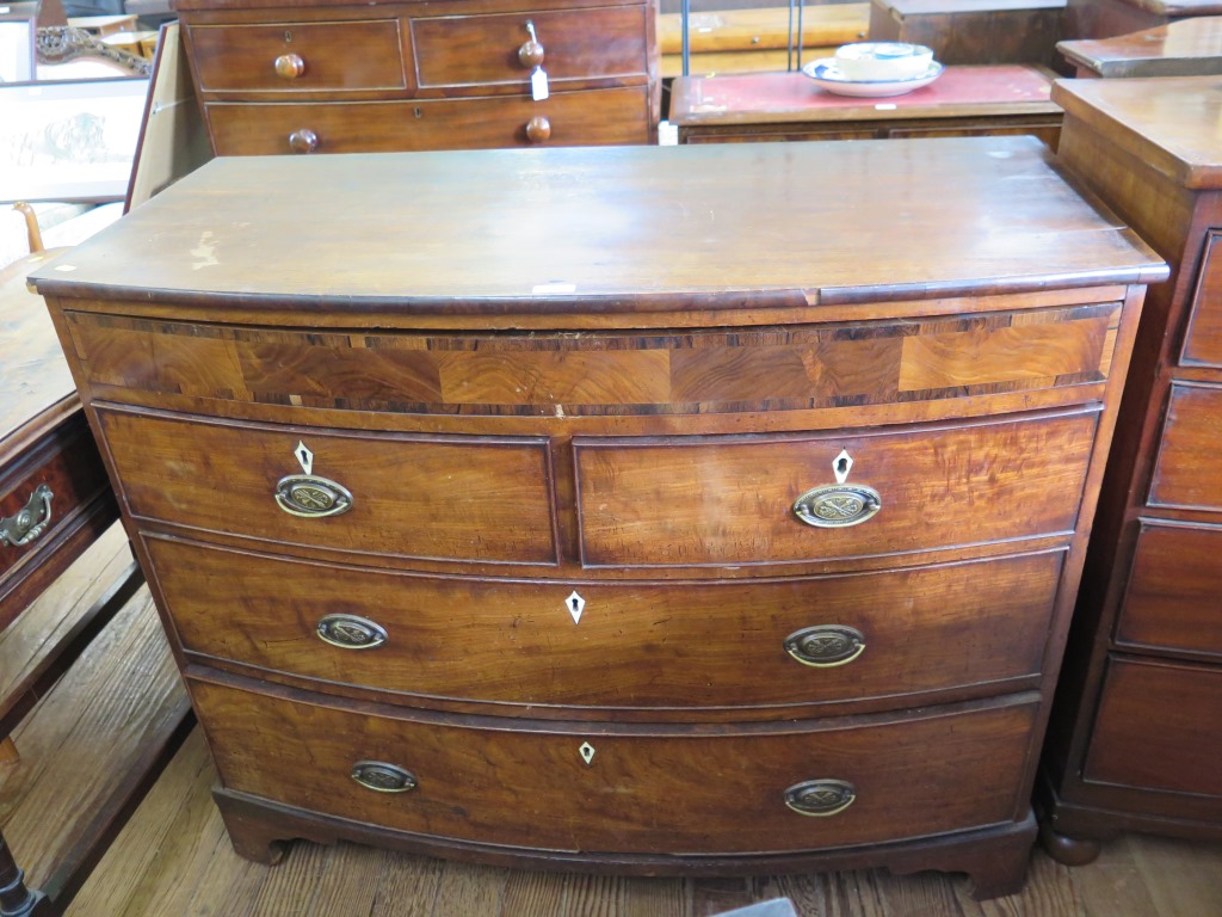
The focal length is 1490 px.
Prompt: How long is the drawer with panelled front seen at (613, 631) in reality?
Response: I make the drawer with panelled front seen at (613, 631) about 0.99 m.

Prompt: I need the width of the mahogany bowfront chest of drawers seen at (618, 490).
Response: 1.07 m

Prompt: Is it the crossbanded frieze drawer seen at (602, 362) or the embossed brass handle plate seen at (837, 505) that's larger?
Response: The crossbanded frieze drawer wins.

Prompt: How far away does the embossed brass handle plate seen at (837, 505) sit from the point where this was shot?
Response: It's roughly 1.56 m from the lens.

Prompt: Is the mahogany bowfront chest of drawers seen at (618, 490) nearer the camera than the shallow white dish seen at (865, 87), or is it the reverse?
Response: The mahogany bowfront chest of drawers is closest.

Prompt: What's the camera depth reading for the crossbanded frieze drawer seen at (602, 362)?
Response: I'd say 1.49 m.

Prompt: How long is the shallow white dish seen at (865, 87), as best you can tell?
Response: around 0.23 m

